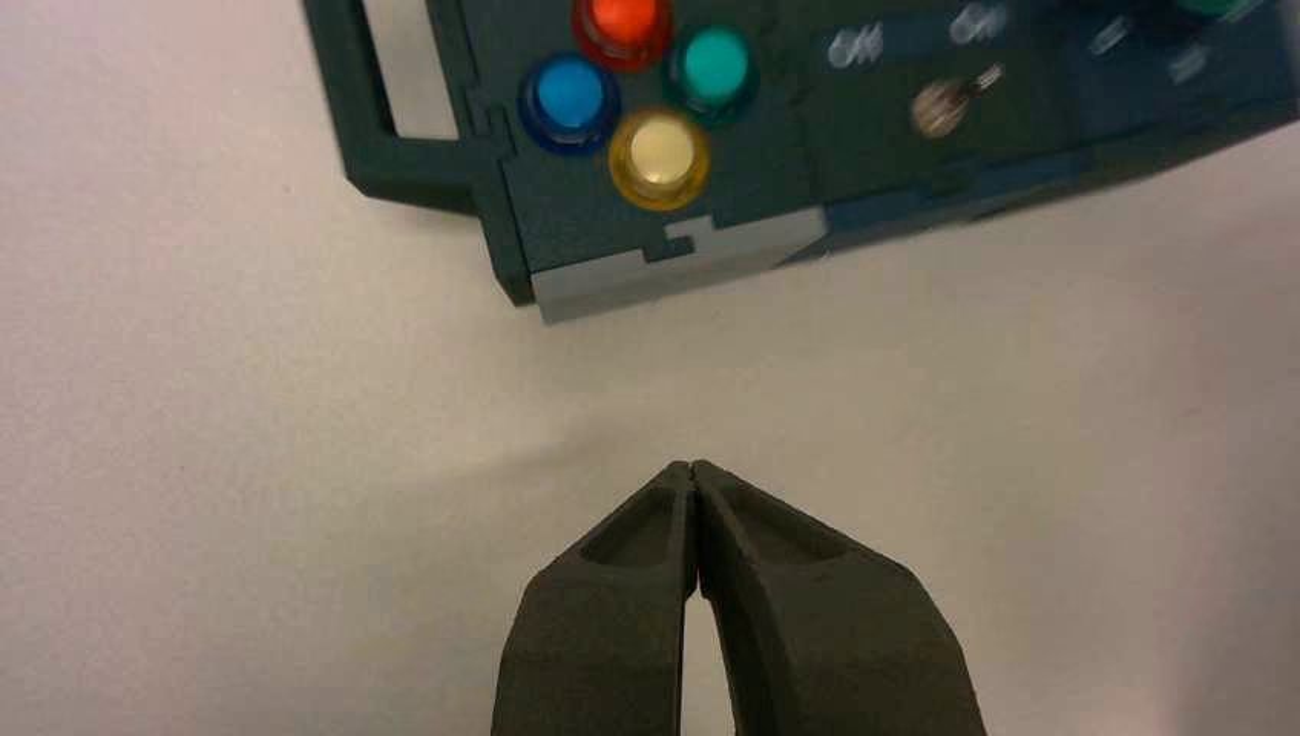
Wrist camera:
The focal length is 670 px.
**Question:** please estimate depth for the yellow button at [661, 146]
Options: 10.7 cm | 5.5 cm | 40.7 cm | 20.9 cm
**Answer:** 20.9 cm

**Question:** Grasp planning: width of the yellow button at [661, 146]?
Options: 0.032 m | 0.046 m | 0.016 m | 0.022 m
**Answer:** 0.032 m

